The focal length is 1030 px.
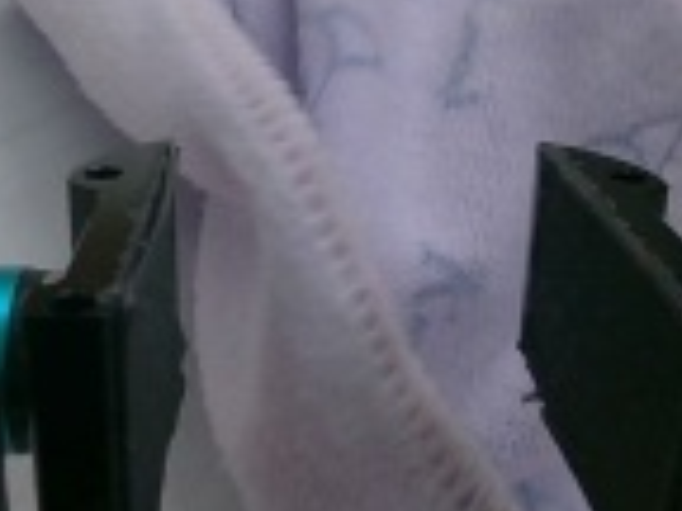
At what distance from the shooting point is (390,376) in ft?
0.323

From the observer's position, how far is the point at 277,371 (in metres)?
0.106

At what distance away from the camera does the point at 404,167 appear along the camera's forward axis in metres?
0.172

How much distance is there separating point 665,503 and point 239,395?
0.170 feet

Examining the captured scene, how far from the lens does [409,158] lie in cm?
17.4

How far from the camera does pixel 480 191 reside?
174mm

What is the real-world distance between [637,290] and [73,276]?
0.146 feet

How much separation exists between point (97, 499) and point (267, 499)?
0.114 feet

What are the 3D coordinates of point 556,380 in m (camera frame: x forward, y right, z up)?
(0.102, 0.020, -0.012)

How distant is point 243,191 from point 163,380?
0.126 ft

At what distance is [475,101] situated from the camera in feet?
0.604

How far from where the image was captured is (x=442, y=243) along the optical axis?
167 mm

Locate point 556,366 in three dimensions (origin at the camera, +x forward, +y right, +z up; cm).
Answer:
(10.2, 2.0, -1.0)

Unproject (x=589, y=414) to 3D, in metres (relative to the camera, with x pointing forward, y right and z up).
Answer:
(0.095, 0.022, -0.014)

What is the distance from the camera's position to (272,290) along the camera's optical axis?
107 mm

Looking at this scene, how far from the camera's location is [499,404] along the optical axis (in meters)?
0.156
